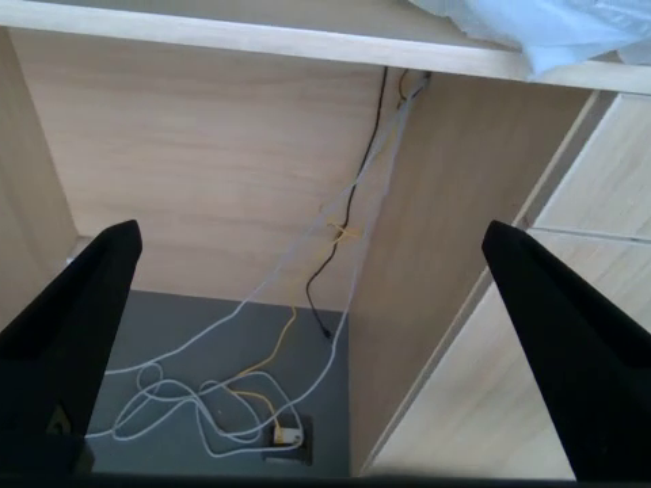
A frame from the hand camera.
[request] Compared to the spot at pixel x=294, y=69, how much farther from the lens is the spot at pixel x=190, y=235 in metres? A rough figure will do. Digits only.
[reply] 0.30
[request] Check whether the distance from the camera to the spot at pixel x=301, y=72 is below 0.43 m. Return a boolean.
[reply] False
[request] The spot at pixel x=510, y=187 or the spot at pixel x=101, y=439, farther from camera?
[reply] spot at pixel x=101, y=439
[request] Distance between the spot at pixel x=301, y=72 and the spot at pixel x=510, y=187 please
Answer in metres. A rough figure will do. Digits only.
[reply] 0.50
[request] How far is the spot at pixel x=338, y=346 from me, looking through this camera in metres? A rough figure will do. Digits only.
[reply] 1.28
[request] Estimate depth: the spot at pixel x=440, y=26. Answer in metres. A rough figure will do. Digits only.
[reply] 0.35
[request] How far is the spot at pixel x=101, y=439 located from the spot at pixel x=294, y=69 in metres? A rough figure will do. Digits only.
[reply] 0.93
